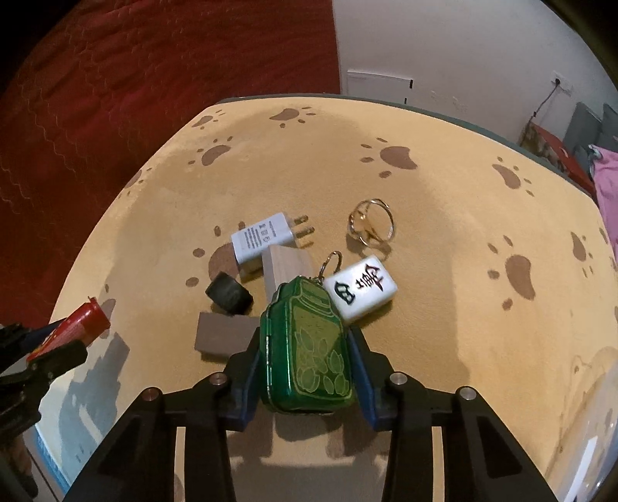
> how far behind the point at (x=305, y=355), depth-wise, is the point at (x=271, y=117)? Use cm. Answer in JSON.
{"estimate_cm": 19.2}
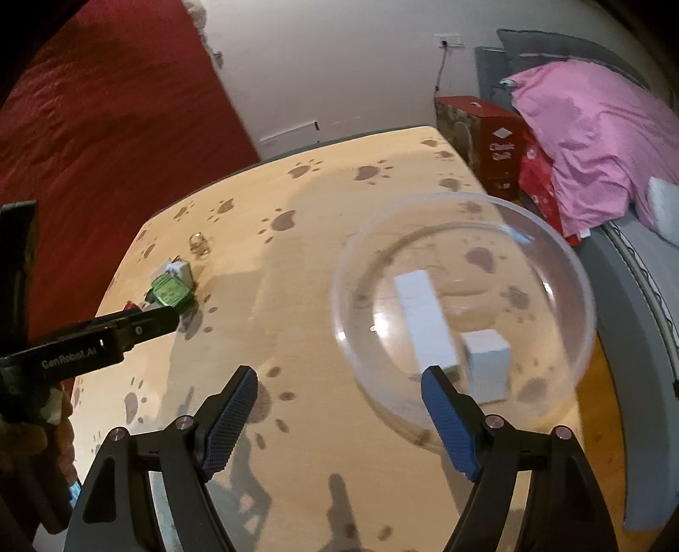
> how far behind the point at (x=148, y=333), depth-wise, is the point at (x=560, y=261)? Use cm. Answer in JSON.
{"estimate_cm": 4.2}
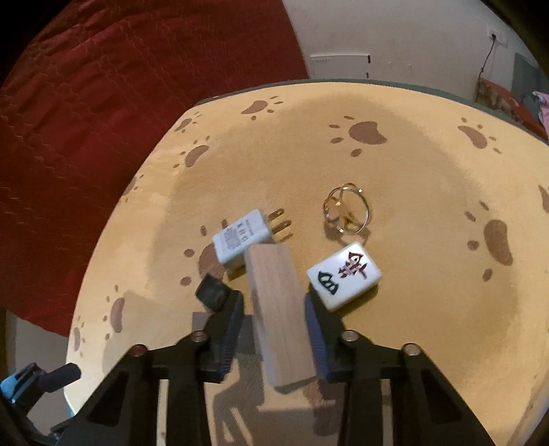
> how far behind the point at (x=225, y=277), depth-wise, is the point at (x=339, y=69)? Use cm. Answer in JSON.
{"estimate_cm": 86.1}
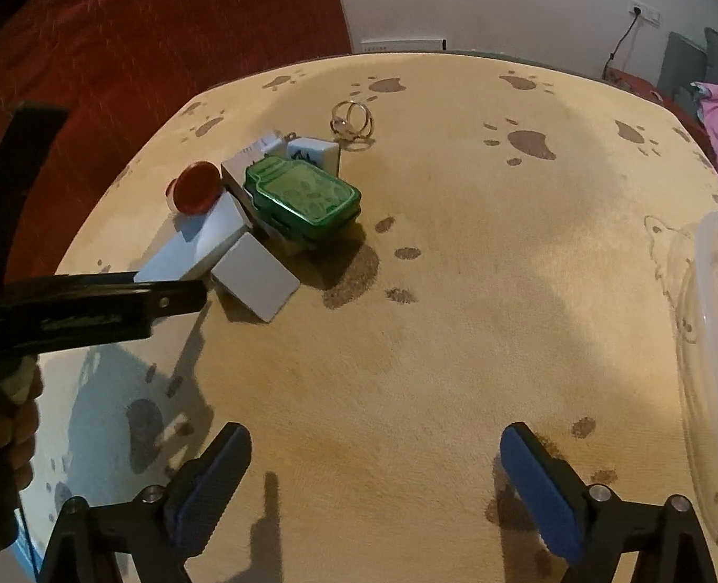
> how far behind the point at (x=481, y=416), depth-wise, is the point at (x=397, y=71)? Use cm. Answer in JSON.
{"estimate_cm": 19.0}
